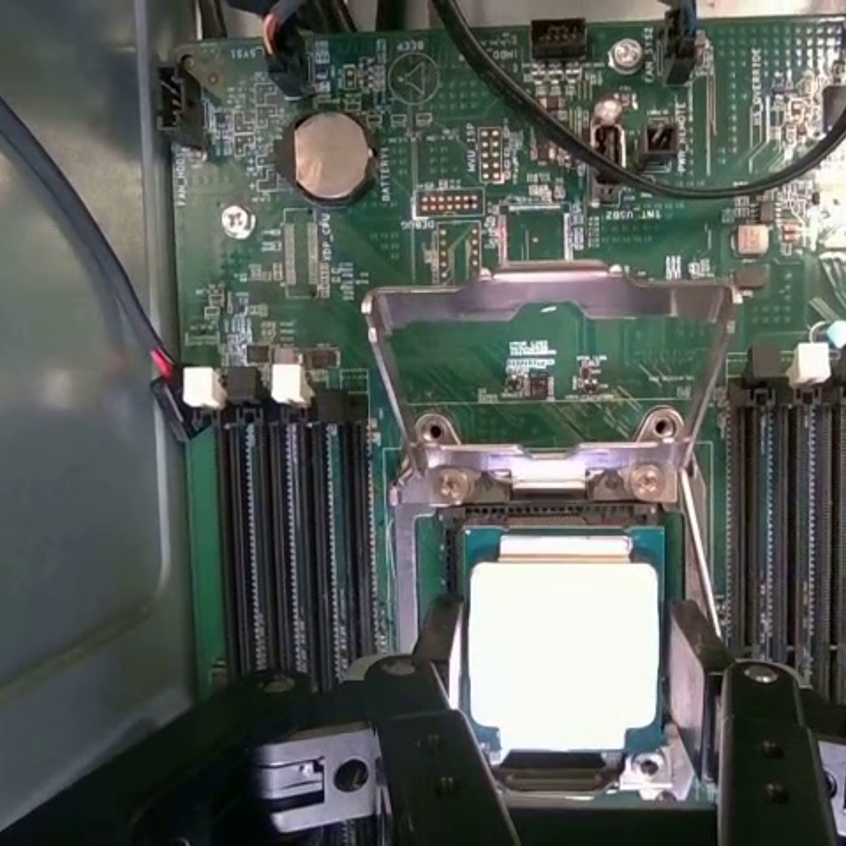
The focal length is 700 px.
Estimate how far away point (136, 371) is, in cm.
15.9
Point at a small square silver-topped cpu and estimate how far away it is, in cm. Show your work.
Position in the image: (564, 651)
Endpoints: (563, 564), (563, 749)
Size in the image = 749 - 564 = 185 px
Real size ≈ 3.9 cm
Distance from the camera = focal length · real size / size in the image = 700 · 3.9 / 185 = 14.8 cm
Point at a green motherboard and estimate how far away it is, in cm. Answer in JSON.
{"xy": [457, 133], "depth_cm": 16.7}
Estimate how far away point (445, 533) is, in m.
0.170
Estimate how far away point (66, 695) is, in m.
0.133
